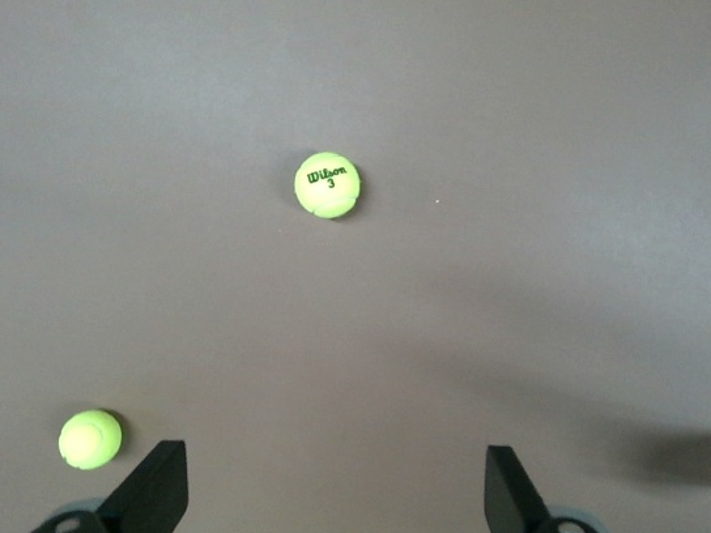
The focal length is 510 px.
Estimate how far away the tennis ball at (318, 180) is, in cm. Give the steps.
Real size ≈ 6.7 cm
Edges: (298, 170), (356, 199)
Size in pixels = √((356 − 298)² + (199 − 170)²) = 65 px
Depth = focal length × real size / size in pixels = 510 × 6.7 / 65 = 52.6 cm
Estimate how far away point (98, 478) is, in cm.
65.4
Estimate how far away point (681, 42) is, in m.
0.536
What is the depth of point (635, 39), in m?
0.537
